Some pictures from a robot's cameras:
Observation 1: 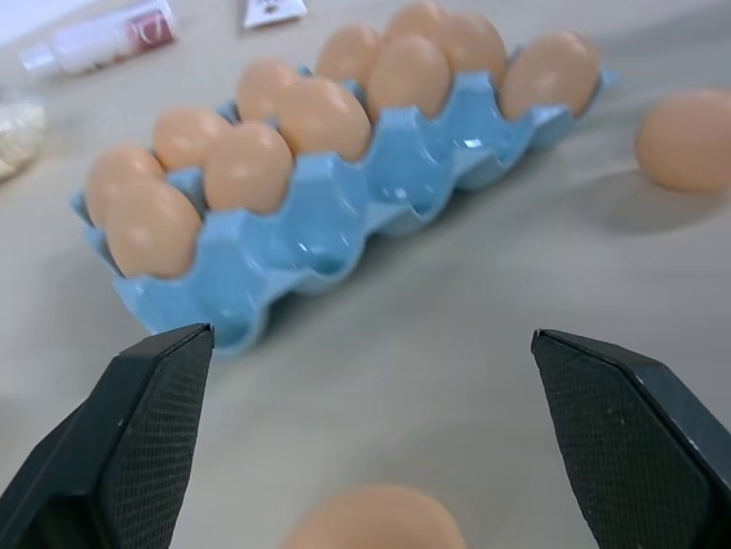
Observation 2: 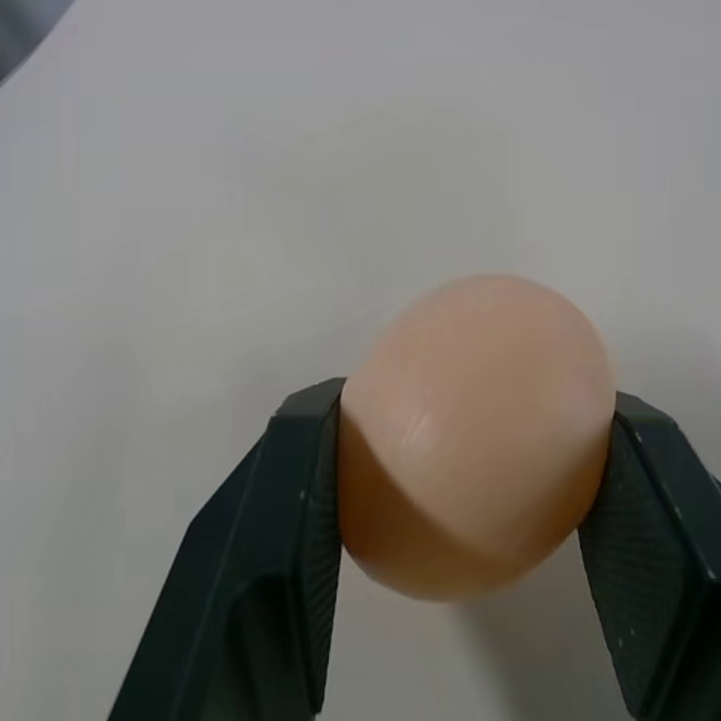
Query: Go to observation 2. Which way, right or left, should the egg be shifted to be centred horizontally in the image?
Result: Left.
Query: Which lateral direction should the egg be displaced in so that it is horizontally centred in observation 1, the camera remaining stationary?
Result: Left.
